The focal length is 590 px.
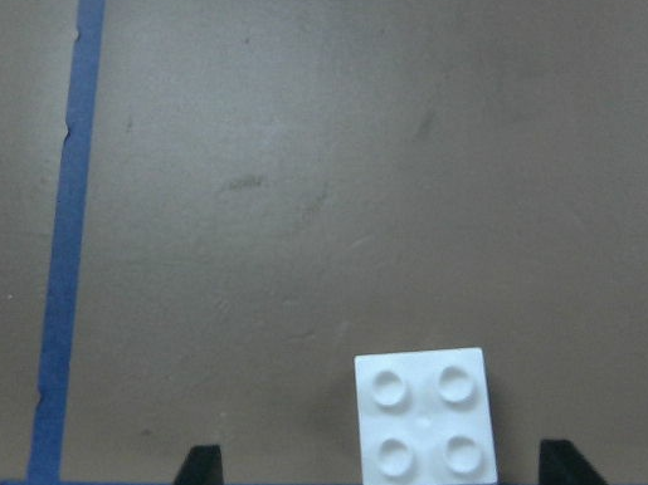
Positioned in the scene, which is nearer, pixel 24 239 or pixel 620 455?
pixel 620 455

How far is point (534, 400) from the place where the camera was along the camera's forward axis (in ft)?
0.511

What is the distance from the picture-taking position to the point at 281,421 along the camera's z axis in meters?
0.164

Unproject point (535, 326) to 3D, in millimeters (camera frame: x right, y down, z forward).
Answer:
(58, 23, 160)

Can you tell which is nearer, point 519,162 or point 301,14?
point 519,162

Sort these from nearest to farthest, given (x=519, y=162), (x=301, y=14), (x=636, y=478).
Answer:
(x=636, y=478) < (x=519, y=162) < (x=301, y=14)

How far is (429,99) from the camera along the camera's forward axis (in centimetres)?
18.1

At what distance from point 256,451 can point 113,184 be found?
0.096 m

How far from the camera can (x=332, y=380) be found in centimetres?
16.5

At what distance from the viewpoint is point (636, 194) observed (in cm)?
16.5

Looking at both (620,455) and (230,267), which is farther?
(230,267)

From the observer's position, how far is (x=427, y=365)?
143 millimetres

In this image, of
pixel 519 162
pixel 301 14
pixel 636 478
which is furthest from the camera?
pixel 301 14

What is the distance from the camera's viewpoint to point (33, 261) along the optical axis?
18.8 centimetres

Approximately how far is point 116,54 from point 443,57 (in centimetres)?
11.0

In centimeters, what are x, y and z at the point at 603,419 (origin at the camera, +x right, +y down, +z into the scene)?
(7.4, 4.7, 15.2)

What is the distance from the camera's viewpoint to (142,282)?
181 mm

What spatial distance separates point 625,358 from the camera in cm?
15.5

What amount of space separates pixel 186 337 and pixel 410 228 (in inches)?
2.91

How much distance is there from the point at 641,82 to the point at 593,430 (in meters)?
0.102

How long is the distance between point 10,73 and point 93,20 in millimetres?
34

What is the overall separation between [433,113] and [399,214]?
3.4cm

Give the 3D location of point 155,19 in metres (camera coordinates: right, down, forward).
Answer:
(-0.058, -0.077, 0.204)
